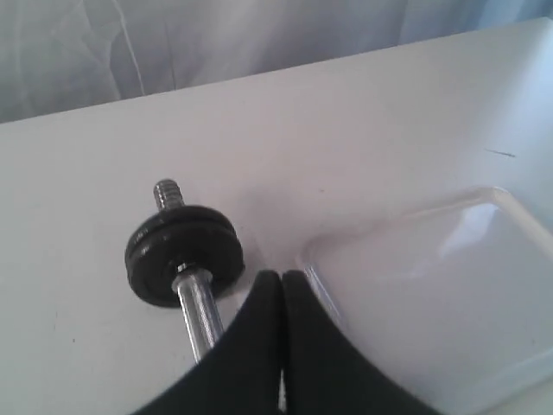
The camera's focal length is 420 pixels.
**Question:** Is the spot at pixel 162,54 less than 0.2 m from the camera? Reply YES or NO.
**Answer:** NO

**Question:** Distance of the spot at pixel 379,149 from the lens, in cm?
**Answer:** 55.1 cm

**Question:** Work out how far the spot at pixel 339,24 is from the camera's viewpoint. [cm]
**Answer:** 68.8 cm

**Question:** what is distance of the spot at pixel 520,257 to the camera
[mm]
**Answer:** 431 mm

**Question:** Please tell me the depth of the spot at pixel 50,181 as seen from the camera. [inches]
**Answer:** 19.0 in

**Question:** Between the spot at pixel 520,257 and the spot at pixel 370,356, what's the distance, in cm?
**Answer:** 19.8 cm

